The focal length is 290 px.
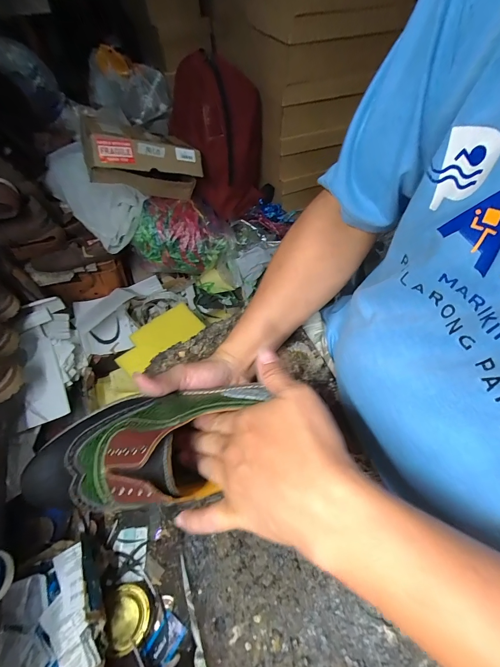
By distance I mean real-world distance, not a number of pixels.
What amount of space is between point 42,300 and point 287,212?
774 millimetres

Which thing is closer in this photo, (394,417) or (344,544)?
(344,544)

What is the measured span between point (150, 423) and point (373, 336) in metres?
0.215

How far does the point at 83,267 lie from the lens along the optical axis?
0.800 metres

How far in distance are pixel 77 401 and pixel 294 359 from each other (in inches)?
24.79

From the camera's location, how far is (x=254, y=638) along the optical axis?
0.276 meters

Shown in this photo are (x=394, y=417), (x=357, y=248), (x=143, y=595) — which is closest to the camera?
(x=394, y=417)

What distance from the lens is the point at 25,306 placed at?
0.736 meters

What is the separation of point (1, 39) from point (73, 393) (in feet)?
2.940

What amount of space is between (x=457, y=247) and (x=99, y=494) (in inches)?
13.33

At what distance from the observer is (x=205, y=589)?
306mm

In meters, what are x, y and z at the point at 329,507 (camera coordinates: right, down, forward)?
(0.044, 0.096, 0.161)

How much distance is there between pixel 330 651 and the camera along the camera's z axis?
0.257m

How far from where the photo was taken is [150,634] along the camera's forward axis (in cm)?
59.3

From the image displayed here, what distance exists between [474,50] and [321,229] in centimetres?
16.0

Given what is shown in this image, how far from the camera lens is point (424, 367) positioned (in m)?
0.215

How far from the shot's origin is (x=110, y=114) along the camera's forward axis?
824 mm

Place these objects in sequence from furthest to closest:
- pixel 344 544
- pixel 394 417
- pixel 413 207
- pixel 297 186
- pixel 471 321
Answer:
1. pixel 297 186
2. pixel 394 417
3. pixel 413 207
4. pixel 471 321
5. pixel 344 544

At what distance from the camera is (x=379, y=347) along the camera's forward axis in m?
0.259

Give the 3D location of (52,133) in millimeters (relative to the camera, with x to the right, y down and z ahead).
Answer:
(-576, -584, 849)

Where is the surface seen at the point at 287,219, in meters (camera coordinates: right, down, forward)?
(0.129, -0.389, 0.999)

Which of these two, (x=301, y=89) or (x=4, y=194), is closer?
(x=4, y=194)

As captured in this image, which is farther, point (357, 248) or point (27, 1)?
point (27, 1)
